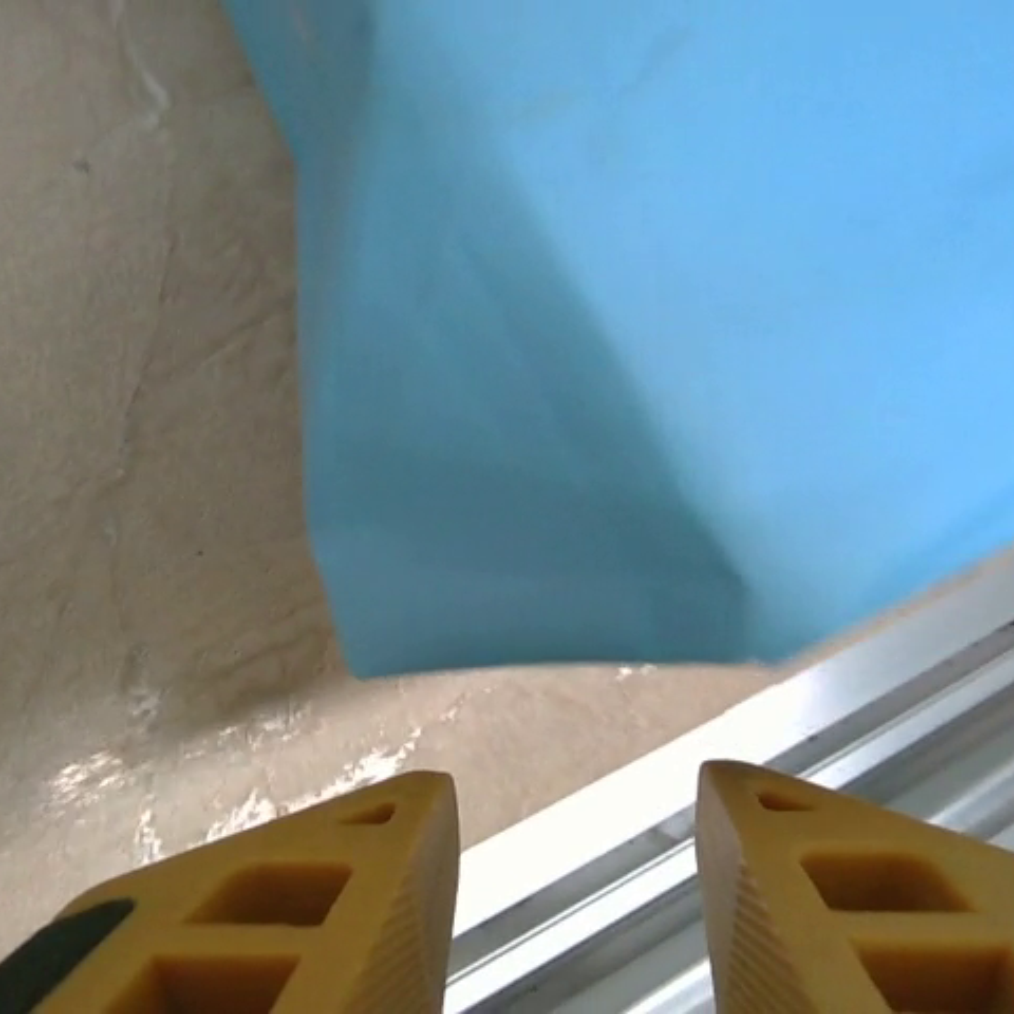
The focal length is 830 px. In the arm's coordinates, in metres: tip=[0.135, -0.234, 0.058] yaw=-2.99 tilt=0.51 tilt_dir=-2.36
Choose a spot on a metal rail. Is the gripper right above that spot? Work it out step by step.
Metal rail: pixel (996, 636)
Going straight down, the gripper lands at: (451, 665)
Offset right in the picture ≈ 0.141 m
Offset up in the picture ≈ -0.017 m (as if seen from straight overhead; perspective puts the point's pixel above the landing spot)
Picture right, in the arm's axes = (cos(yaw), sin(yaw)) = (cos(-2.99), sin(-2.99)) = (-0.989, -0.151)
Picture up, in the arm's axes = (-sin(yaw), cos(yaw)) = (0.151, -0.989)
Move = offset right × picture right + offset up × picture up = 0.141 × (-0.989, -0.151) + (-0.017) × (0.151, -0.989) = (-0.142, -0.004) m
Goal = tip + move = (0.135, -0.234) + (-0.142, -0.004) = (-0.007, -0.238) m
Distance to move = √((-0.142)² + (-0.004)²) = 0.142 m
Lined up (within 0.02 m)? 0.142 ≥ 0.02, so no
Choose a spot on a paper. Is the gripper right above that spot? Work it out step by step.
Paper: pixel (740, 320)
Going straight down, the gripper lands at: (451, 665)
Offset right in the picture ≈ 0.003 m
Offset up in the picture ≈ 0.052 m
Picture right, in the arm's axes = (cos(yaw), sin(yaw)) = (cos(-2.99), sin(-2.99)) = (-0.989, -0.151)
Picture up, in the arm's axes = (-sin(yaw), cos(yaw)) = (0.151, -0.989)
Move = offset right × picture right + offset up × picture up = 0.003 × (-0.989, -0.151) + 0.052 × (0.151, -0.989) = (0.005, -0.052) m
Goal = tip + move = (0.135, -0.234) + (0.005, -0.052) = (0.140, -0.286) m
Distance to move = √(0.005² + (-0.052)²) = 0.052 m
Lined up (within 0.02 m)? 0.052 ≥ 0.02, so no
